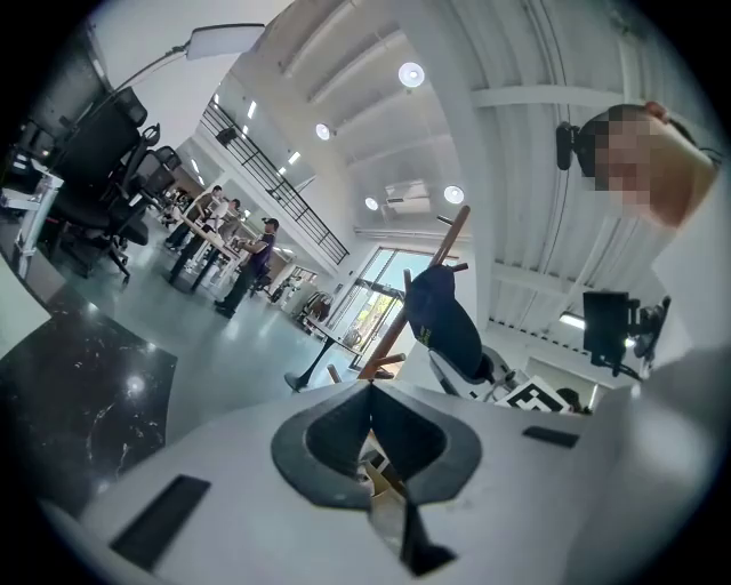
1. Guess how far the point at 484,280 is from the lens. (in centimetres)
205.8 centimetres
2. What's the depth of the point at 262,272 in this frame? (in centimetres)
223.6 centimetres
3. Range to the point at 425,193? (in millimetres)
4045 millimetres
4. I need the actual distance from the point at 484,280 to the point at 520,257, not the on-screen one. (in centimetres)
54.7 centimetres
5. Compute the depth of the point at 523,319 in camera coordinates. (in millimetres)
2423 millimetres
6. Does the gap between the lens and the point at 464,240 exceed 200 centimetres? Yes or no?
yes
